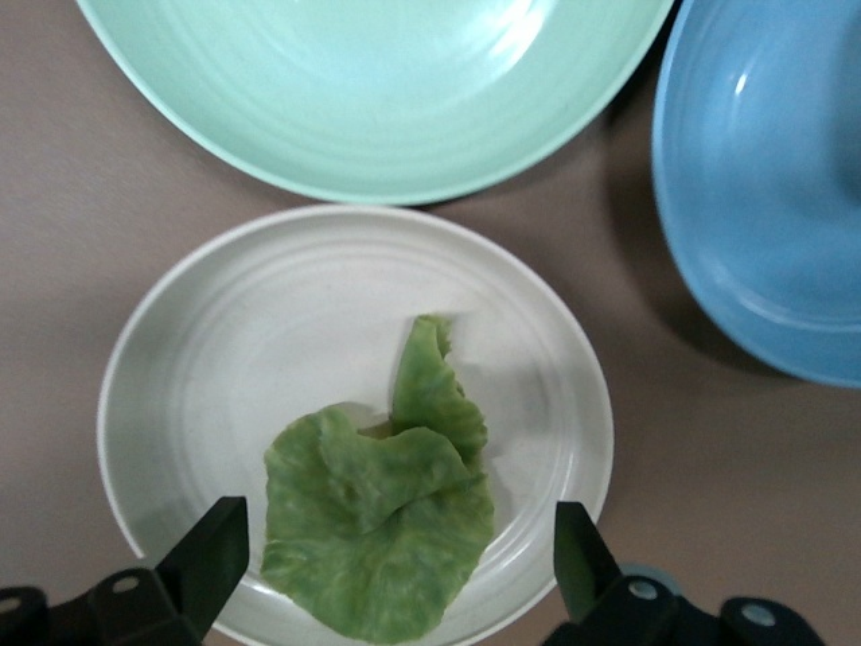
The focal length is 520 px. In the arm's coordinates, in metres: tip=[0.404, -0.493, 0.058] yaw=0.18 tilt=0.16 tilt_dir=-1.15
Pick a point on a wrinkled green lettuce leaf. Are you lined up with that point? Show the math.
Wrinkled green lettuce leaf: at (381, 524)
Going straight down, the gripper lands at: (404, 464)
Error right in the image ≈ -0.012 m
Error up in the image ≈ -0.036 m
Image right, in the arm's axes = (cos(yaw), sin(yaw)) = (cos(0.18), sin(0.18)) = (0.984, 0.179)
Image up, in the arm's axes = (-sin(yaw), cos(yaw)) = (-0.179, 0.984)
Move = error right × image right + error up × image up = -0.012 × (0.984, 0.179) + (-0.036) × (-0.179, 0.984) = (-0.005, -0.038) m
New position = tip + move = (0.404, -0.493) + (-0.005, -0.038) = (0.399, -0.531) m
Length of the move = √((-0.005)² + (-0.038)²) = 0.038 m
Lined up (within 0.02 m)? 0.038 ≥ 0.02, so no
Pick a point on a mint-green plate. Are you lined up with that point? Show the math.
Mint-green plate: at (386, 101)
Going straight down, the gripper lands at: (404, 464)
Error right in the image ≈ -0.002 m
Error up in the image ≈ 0.135 m
Image right, in the arm's axes = (cos(yaw), sin(yaw)) = (cos(0.18), sin(0.18)) = (0.984, 0.179)
Image up, in the arm's axes = (-sin(yaw), cos(yaw)) = (-0.179, 0.984)
Move = error right × image right + error up × image up = -0.002 × (0.984, 0.179) + 0.135 × (-0.179, 0.984) = (-0.026, 0.132) m
New position = tip + move = (0.404, -0.493) + (-0.026, 0.132) = (0.378, -0.361) m
Length of the move = √((-0.026)² + 0.132²) = 0.135 m
Lined up (within 0.02 m)? 0.135 ≥ 0.02, so no
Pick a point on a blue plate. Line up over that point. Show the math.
Blue plate: at (758, 131)
Going straight down, the gripper lands at: (404, 464)
Error right in the image ≈ 0.135 m
Error up in the image ≈ 0.123 m
Image right, in the arm's axes = (cos(yaw), sin(yaw)) = (cos(0.18), sin(0.18)) = (0.984, 0.179)
Image up, in the arm's axes = (-sin(yaw), cos(yaw)) = (-0.179, 0.984)
Move = error right × image right + error up × image up = 0.135 × (0.984, 0.179) + 0.123 × (-0.179, 0.984) = (0.111, 0.145) m
New position = tip + move = (0.404, -0.493) + (0.111, 0.145) = (0.515, -0.348) m
Length of the move = √(0.111² + 0.145²) = 0.183 m
Lined up before moving (within 0.02 m)? 0.183 ≥ 0.02, so no
